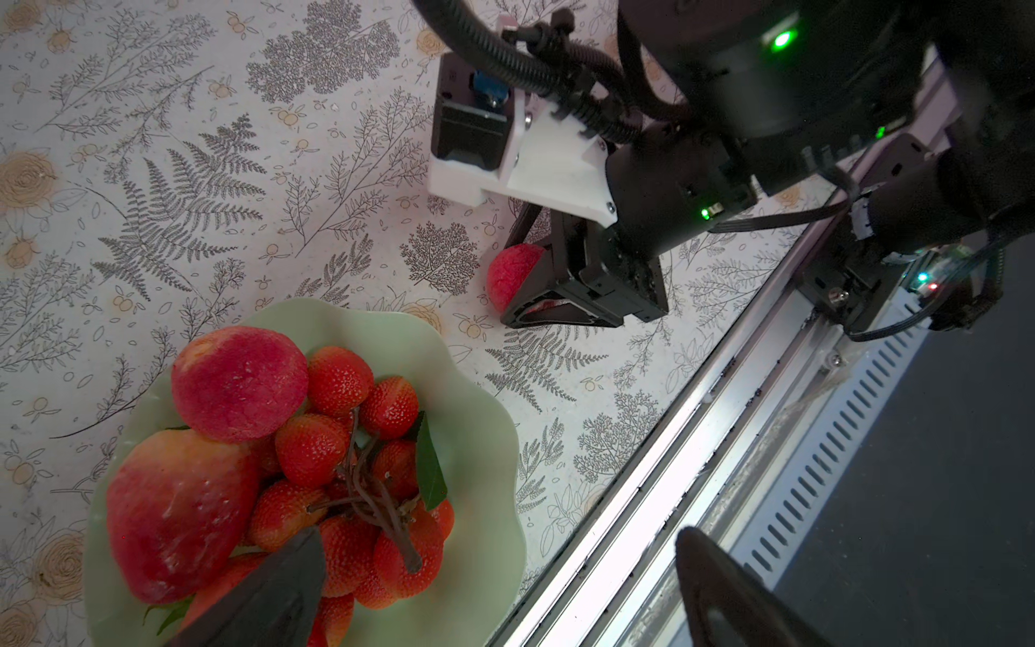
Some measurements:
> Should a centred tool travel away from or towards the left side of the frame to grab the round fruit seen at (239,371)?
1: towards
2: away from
1: towards
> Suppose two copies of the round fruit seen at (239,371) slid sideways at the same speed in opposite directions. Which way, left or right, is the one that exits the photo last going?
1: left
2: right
2: right
